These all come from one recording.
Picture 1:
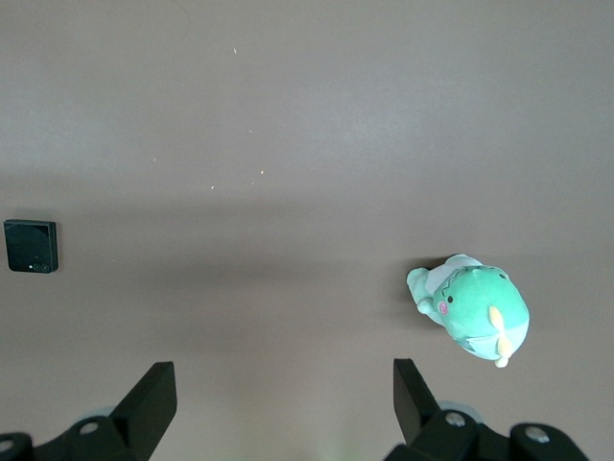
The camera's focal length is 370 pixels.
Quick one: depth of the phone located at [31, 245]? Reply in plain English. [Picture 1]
Looks like 587 mm.
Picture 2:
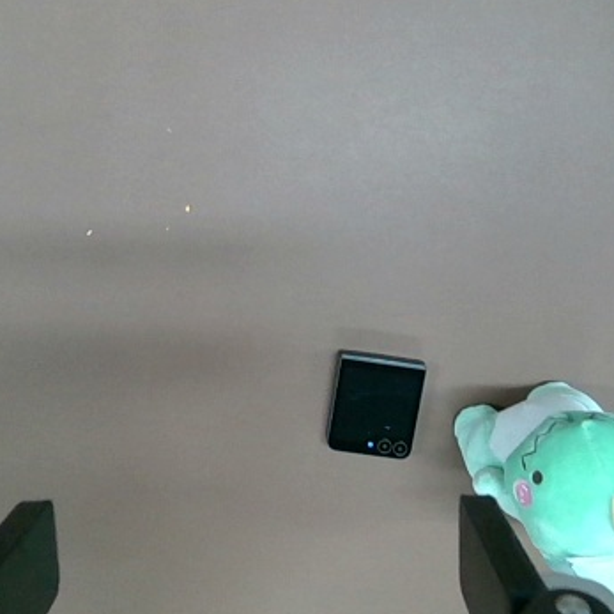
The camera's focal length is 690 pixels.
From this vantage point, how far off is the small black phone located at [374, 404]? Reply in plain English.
About 558 mm from the camera.
